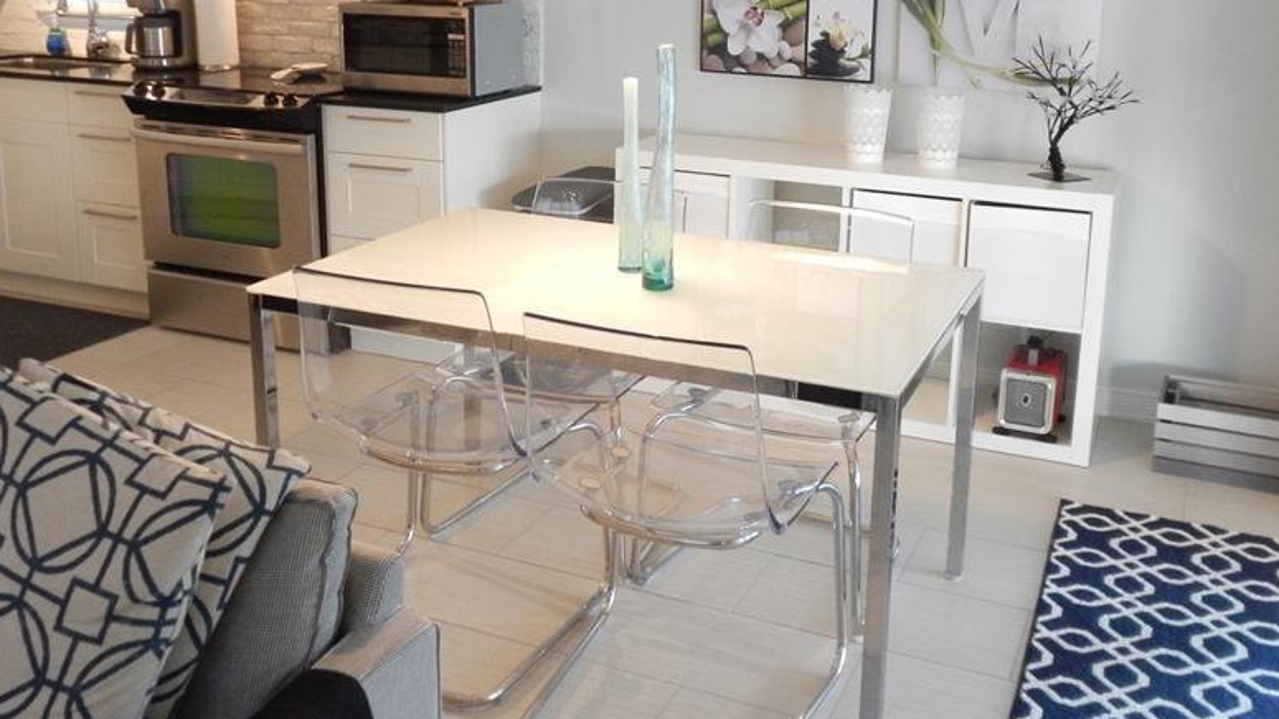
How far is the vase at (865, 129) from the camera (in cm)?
374.5
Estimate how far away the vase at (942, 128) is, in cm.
363.2
